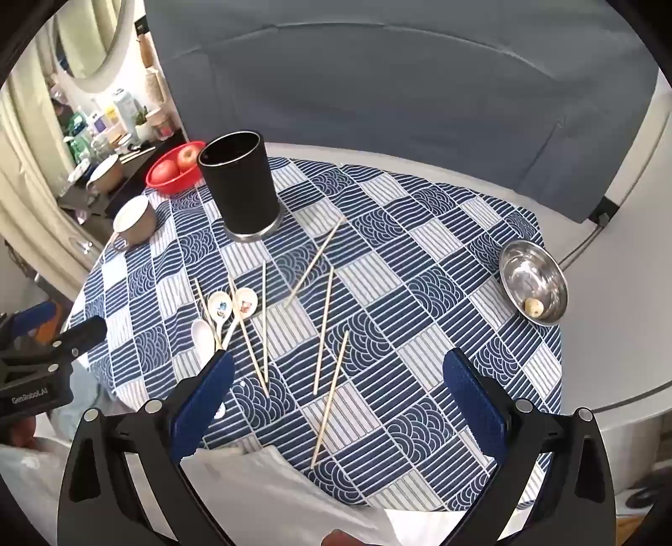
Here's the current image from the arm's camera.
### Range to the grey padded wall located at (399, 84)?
38.1 centimetres

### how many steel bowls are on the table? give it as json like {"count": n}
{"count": 1}

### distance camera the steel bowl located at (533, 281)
37.4 centimetres

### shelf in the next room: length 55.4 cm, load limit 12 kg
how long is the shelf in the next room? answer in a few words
55.4 cm

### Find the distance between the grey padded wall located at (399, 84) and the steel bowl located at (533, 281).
44.7 centimetres

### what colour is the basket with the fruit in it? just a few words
red

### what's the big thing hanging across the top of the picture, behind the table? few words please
a plain grey panel or sheet

